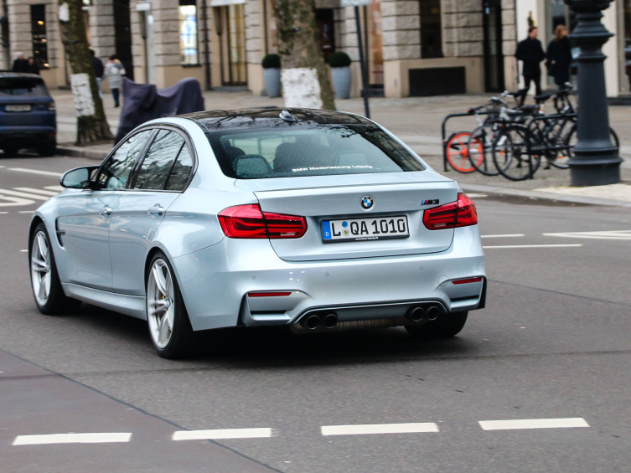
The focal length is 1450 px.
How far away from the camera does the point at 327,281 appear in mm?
7761

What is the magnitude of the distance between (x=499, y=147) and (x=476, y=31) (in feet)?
62.7

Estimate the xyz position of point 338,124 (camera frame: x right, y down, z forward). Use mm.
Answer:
(137, -680, 8773)

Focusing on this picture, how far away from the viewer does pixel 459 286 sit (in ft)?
26.6

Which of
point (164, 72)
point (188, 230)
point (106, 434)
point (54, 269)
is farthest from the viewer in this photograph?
point (164, 72)

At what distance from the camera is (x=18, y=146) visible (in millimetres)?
28901

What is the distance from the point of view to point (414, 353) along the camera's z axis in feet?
27.9

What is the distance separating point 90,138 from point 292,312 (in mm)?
22828

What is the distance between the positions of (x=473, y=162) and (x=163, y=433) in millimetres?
14415

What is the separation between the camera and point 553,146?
65.7 feet

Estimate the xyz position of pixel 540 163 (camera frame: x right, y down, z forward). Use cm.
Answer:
(314, -101, 2016)

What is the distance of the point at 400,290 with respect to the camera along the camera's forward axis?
7941 millimetres

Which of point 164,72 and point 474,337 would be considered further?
point 164,72

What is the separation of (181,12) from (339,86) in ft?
45.7

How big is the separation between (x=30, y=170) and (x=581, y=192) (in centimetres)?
1118

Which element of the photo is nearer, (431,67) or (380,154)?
(380,154)

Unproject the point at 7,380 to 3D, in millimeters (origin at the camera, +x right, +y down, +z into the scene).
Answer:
(-1676, 783, 7899)

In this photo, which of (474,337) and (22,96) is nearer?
(474,337)

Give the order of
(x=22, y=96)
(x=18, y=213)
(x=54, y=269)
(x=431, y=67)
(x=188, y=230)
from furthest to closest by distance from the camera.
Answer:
(x=431, y=67) > (x=22, y=96) > (x=18, y=213) > (x=54, y=269) > (x=188, y=230)

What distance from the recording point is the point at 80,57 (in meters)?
29.5

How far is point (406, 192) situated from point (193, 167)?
1.30 meters

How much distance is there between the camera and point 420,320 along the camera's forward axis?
26.5 ft

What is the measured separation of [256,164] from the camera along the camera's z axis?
8.26m
